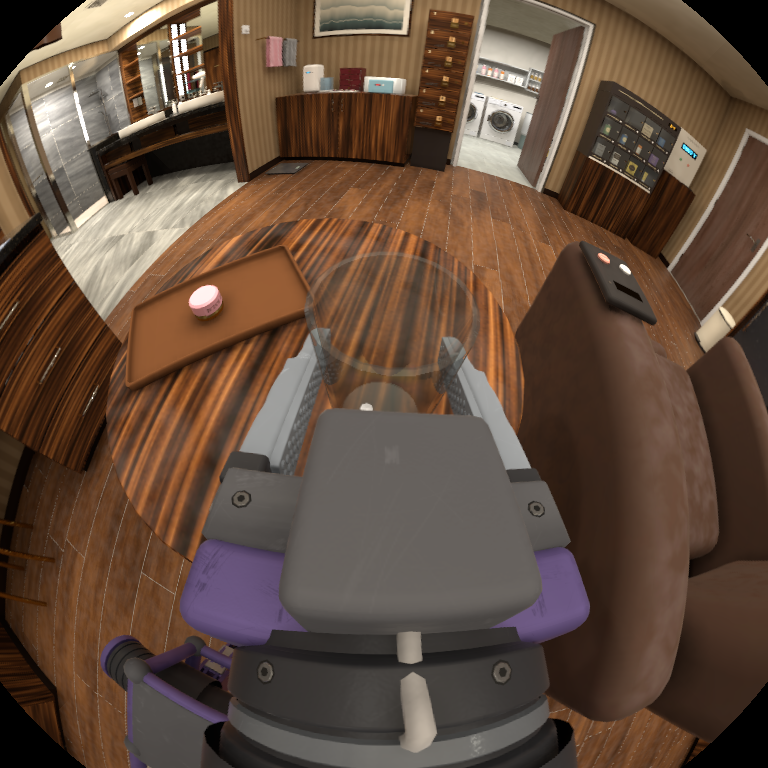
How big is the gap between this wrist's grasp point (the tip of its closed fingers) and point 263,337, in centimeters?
13.1

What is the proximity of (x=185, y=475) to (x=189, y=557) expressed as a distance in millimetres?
60

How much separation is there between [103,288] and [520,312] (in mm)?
2391

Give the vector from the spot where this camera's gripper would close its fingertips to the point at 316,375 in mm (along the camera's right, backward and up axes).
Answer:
(-31, 40, -19)

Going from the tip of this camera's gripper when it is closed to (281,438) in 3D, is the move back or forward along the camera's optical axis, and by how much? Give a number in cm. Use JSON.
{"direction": "back", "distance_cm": 8.0}

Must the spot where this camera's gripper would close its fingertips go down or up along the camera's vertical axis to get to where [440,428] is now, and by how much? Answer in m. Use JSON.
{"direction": "down", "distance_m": 0.030}

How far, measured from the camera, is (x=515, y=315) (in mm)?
1183

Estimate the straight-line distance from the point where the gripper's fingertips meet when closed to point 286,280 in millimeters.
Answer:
170

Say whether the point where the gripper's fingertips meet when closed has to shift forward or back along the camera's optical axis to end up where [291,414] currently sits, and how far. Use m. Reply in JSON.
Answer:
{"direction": "back", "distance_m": 0.070}

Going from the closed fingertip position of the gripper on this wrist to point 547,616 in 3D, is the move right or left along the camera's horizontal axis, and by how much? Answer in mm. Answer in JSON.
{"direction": "right", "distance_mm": 29}

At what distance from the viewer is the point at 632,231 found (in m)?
2.002

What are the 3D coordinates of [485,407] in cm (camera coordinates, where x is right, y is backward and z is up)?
(3.9, -10.8, -0.9)

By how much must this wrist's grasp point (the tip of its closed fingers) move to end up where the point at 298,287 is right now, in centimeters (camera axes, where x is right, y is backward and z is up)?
(-8.5, -10.3, 7.3)

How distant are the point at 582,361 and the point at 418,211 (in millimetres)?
1654

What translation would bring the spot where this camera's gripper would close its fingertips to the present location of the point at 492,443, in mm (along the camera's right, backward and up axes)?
(17, 121, -32)

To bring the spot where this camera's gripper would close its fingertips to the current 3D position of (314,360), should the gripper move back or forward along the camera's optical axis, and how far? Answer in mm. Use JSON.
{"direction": "back", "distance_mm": 38}

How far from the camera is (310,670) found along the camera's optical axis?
2.3cm

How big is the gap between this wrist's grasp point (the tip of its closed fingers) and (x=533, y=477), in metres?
0.112

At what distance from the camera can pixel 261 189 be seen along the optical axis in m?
1.761

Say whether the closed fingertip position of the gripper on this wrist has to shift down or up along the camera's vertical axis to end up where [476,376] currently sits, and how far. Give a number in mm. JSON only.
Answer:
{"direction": "down", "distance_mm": 19}
